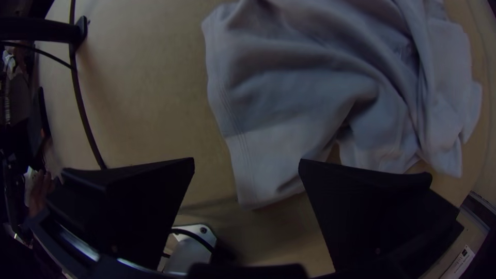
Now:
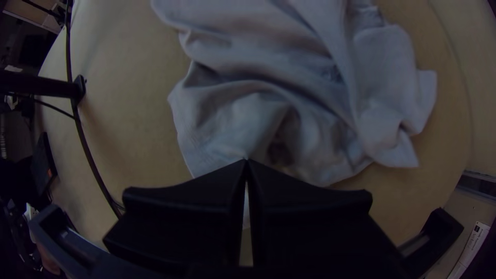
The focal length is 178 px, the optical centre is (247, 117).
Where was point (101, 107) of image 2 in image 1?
[103, 52]
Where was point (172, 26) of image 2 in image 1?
out of view
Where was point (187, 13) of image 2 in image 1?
out of view
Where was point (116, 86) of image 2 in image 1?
[126, 26]
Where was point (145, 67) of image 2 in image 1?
[168, 2]
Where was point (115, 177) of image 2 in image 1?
[112, 141]
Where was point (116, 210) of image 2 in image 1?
hidden
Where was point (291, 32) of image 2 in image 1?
out of view
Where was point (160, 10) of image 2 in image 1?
out of view
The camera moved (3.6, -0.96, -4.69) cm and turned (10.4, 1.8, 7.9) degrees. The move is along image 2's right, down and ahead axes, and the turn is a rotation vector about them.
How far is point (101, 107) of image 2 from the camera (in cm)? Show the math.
In image 1: (103, 52)
Lens distortion: too large to triangulate
Estimated depth ≈ 19.5 cm
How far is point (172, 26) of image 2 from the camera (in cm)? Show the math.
In image 1: out of view, so can't triangulate
Estimated depth ≈ 18.4 cm
